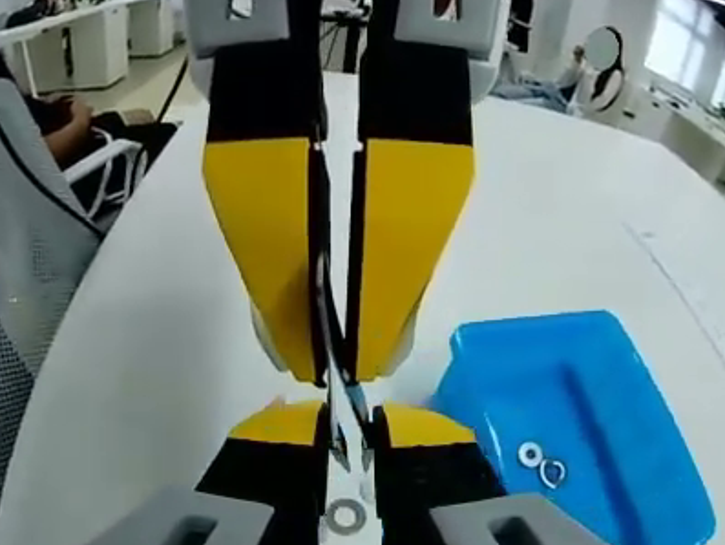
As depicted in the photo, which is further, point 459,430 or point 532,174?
point 532,174

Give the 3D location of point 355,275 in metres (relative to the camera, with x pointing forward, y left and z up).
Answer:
(0.072, 0.001, -0.001)

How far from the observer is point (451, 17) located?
6.9cm

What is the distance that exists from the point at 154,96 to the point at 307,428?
3.07 metres

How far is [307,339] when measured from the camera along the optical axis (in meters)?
0.07

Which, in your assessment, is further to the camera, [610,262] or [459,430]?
[610,262]

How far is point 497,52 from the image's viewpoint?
0.07 meters

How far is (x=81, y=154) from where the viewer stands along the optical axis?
64.7 cm

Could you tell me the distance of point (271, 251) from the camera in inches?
2.67

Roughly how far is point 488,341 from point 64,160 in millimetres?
817

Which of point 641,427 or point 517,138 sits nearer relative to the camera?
point 641,427

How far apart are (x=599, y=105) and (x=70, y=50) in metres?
4.15

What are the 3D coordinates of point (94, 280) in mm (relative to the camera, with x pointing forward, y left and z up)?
(231, 194, -11)

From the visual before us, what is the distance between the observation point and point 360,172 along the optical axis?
0.222 feet

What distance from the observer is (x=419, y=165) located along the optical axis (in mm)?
66

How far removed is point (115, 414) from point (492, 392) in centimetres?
21.8

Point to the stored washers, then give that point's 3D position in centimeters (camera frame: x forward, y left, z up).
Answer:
(545, 467), at (18.4, -10.4, -11.4)

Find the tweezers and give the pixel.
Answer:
(338, 430)

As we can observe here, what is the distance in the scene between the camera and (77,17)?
6.062ft
